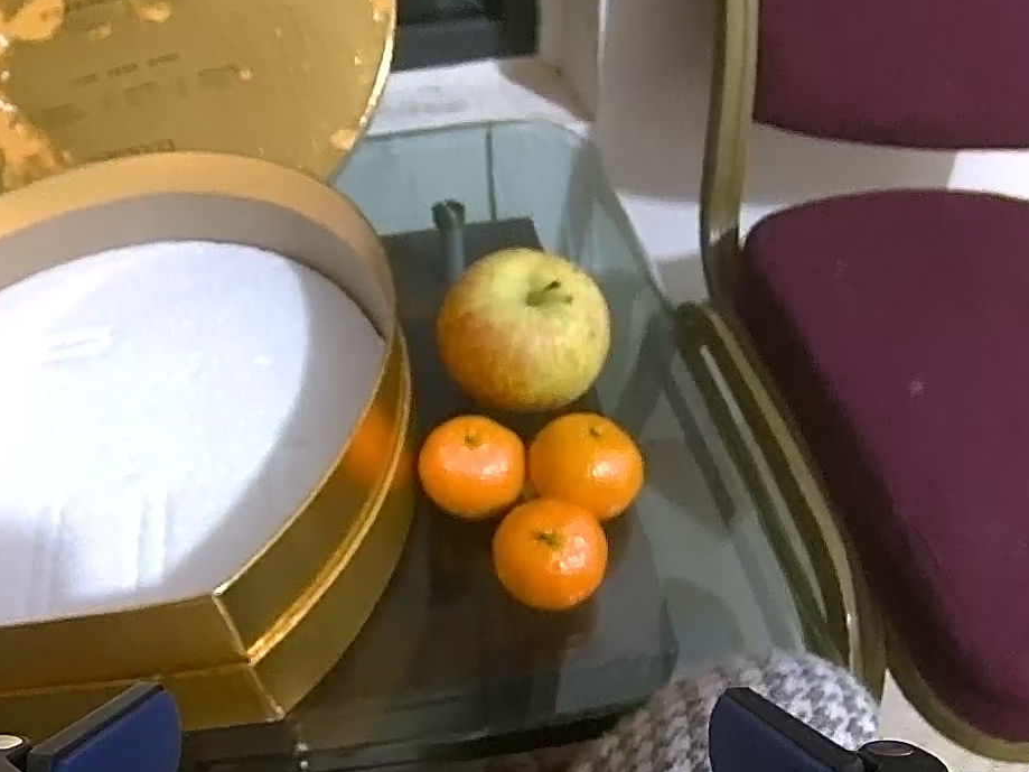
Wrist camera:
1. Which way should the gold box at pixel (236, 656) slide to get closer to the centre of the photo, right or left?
right
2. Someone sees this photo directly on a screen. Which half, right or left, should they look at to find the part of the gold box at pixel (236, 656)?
left
